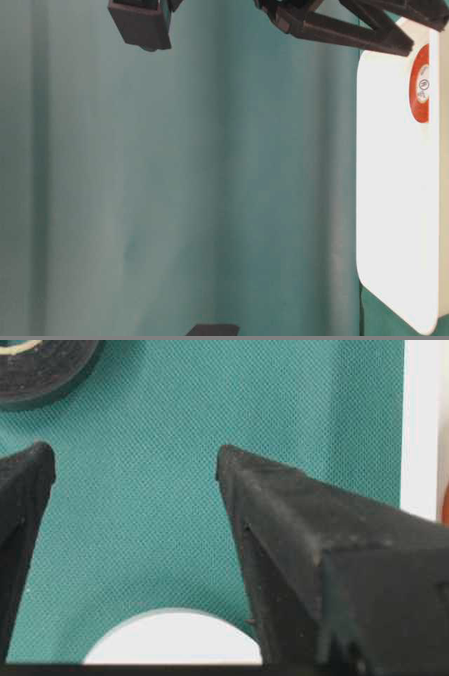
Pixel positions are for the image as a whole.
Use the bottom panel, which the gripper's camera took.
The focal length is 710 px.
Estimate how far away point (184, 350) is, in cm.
26.3
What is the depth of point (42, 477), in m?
0.143
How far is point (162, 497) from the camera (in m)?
0.254
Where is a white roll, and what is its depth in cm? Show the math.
Position in the image: (173, 640)
Edge pixels: (102, 636), (249, 636)
Span in pixels = 249 - 102 = 147 px
True span ~ 4.8 cm
Depth = focal length * true span / span in pixels = 710 * 4.8 / 147 = 23.2 cm
